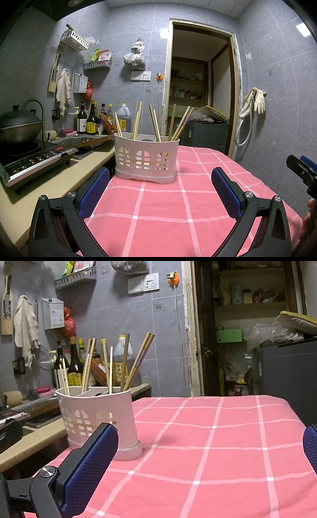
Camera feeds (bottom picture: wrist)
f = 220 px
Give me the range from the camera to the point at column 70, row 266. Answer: 42.4 in
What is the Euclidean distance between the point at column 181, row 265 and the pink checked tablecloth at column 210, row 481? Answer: 38.7 in
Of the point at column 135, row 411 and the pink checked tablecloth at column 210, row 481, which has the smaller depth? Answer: the pink checked tablecloth at column 210, row 481
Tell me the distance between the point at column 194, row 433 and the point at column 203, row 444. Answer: 2.1 in
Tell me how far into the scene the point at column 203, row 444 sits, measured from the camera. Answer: 16.7 in
